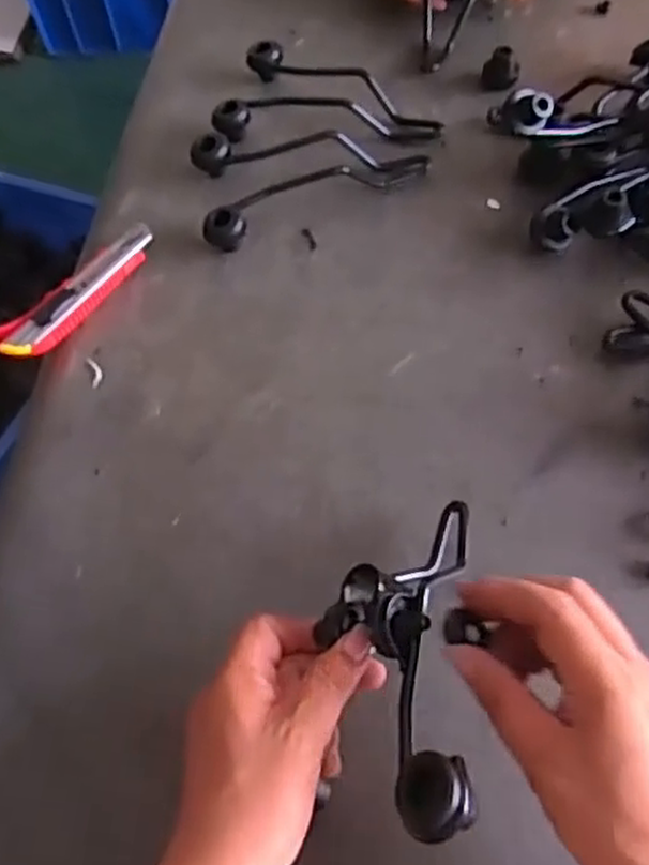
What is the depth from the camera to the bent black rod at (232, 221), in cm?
65.7
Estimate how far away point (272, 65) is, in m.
0.714
